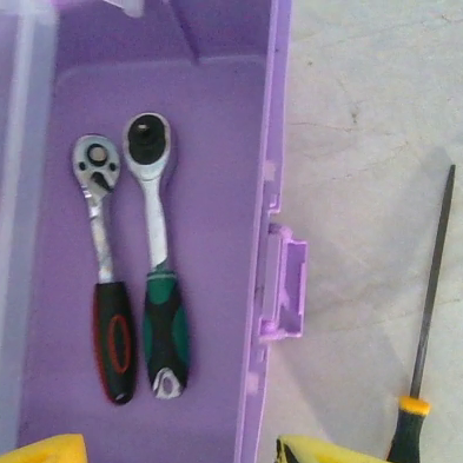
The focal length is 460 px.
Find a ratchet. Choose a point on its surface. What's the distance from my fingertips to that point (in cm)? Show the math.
Where the fingertips would meet: pixel (179, 458), depth: about 9.3 cm
Ratchet: pixel (96, 153), depth: about 25.3 cm
Ahead = object depth - fingertip depth = 25.3 - 9.3 = 16.0 cm
Right of the fingertips: about -4.3 cm
Down from the fingertips: about -10.7 cm
Distance = sqrt(ahead^2 + right^2 + down^2) = sqrt(16.0^2 + (-4.3)^2 + (-10.7)^2) = 19.7 cm
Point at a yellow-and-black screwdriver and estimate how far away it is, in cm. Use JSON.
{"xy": [411, 409], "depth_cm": 20.5}
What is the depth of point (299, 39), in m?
0.245
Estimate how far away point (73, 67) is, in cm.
28.2
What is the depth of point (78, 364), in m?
0.269
